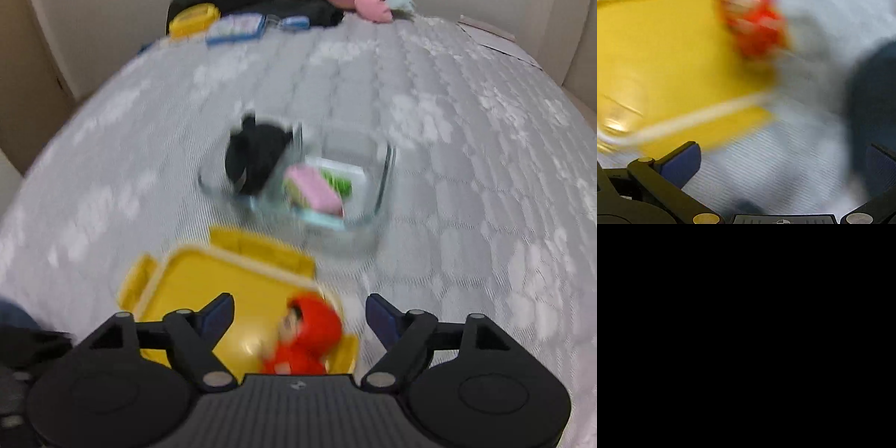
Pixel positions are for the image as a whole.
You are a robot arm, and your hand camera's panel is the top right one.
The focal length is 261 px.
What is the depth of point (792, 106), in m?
0.261
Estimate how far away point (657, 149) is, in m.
0.169
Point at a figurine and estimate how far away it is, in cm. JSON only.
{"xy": [757, 25], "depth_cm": 21.7}
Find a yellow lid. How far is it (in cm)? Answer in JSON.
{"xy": [660, 50], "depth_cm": 20.1}
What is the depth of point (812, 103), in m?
0.277
